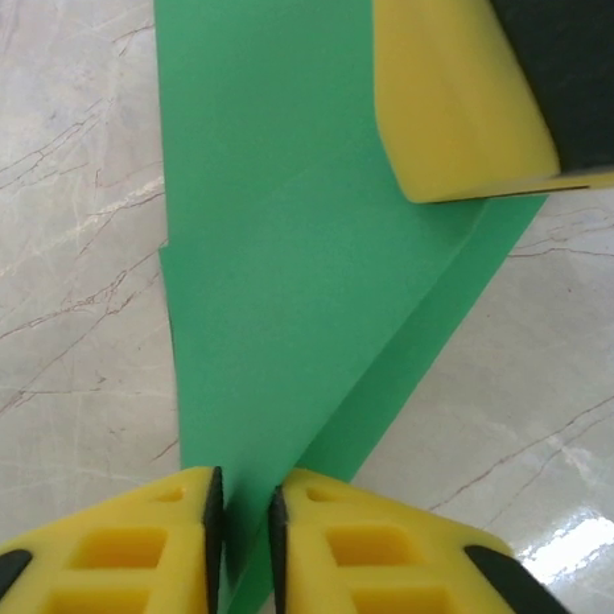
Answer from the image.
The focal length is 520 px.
Is the green paper at (320,289) sitting left or right of the fingertips? Answer: right
After going 1 centimeter forward, am I still short of the green paper at (320,289)? Answer: yes
